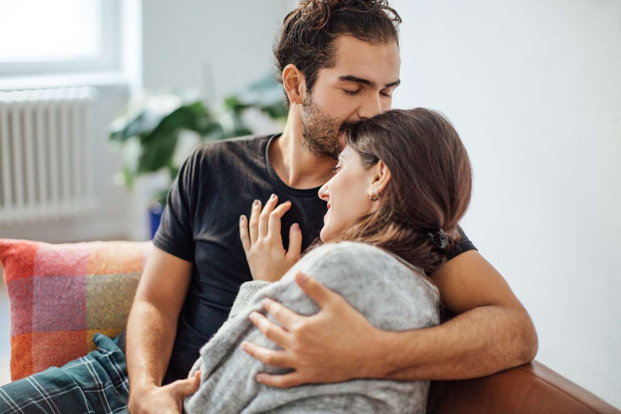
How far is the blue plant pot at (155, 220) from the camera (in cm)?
297.5
